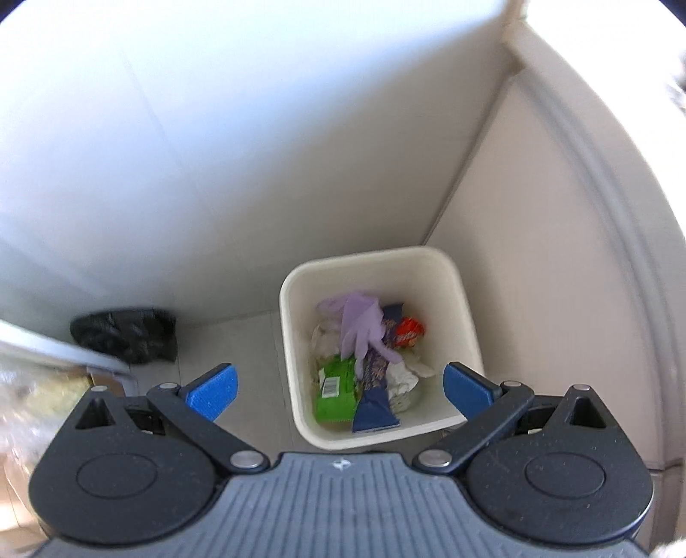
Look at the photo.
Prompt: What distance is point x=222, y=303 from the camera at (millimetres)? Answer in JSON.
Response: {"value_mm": 659}

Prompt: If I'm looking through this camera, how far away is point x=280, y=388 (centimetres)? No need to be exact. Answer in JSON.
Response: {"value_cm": 73}

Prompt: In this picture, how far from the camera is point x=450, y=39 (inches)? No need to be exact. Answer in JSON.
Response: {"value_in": 8}

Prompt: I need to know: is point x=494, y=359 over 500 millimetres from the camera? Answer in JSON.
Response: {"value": false}

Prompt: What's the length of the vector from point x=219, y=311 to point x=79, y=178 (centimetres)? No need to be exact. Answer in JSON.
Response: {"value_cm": 50}

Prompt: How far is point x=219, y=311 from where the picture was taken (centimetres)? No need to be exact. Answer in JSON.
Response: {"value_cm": 70}

